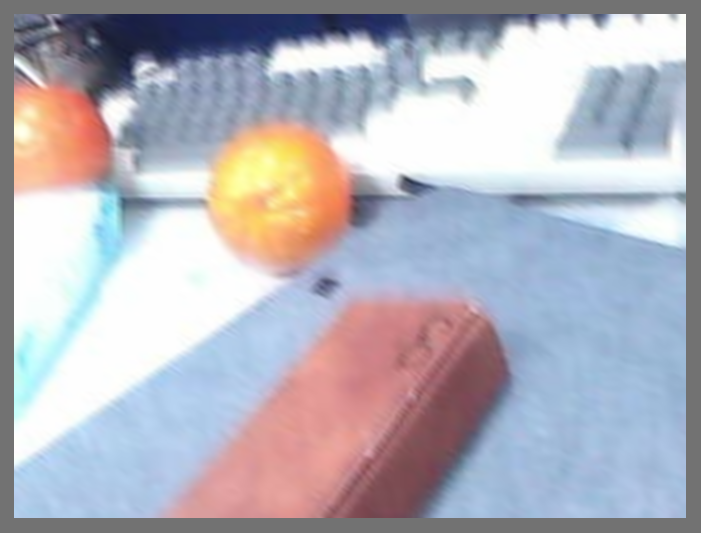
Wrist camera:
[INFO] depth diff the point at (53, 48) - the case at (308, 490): 43.0 centimeters.
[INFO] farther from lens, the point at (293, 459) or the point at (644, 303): The point at (644, 303).
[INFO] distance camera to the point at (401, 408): 34.7 centimeters.
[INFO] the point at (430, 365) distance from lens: 36.1 centimeters.
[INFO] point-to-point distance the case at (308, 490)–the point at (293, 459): 1.7 centimeters.
